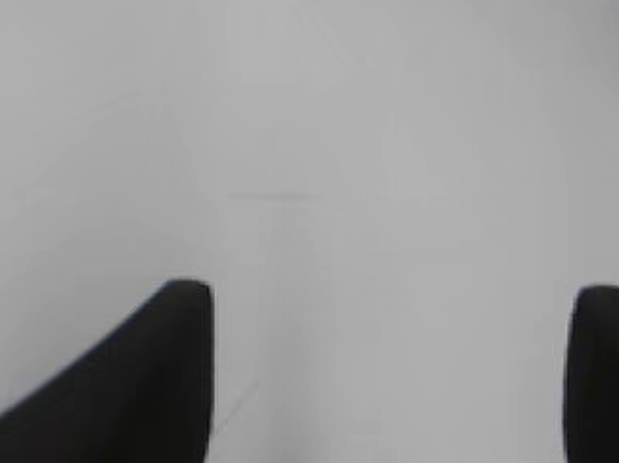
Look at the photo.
<question>Calculate the distance from the surface at (541, 308) to the surface at (204, 169). Report lengths in cm. Number only.</question>
<answer>17</answer>
<question>Judging from the image, how far is the surface at (443, 318) from the surface at (556, 404)? Report lengths in cm. Number only.</question>
<answer>6</answer>
<question>Estimate depth: the surface at (556, 404). Report lengths in cm. Number only.</question>
<answer>39</answer>
